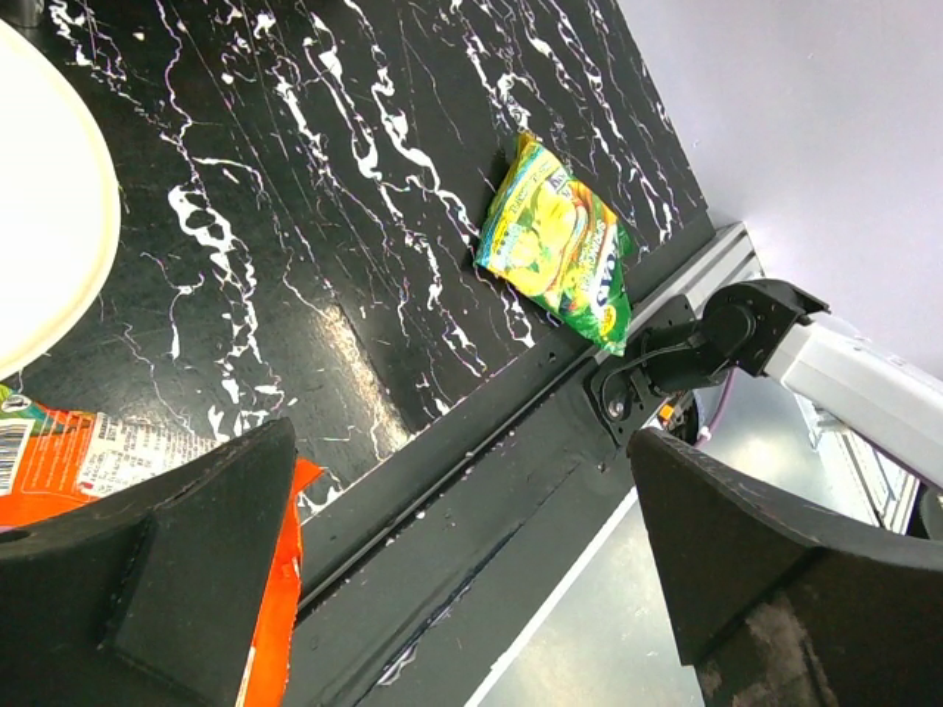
In the gripper's forward direction, the gap from the tips to the orange bag located at <64, 457> measures 0.040m.
Compared with the fingertips, the orange bag located at <64, 457> sits off to the side by 0.170m to the left.
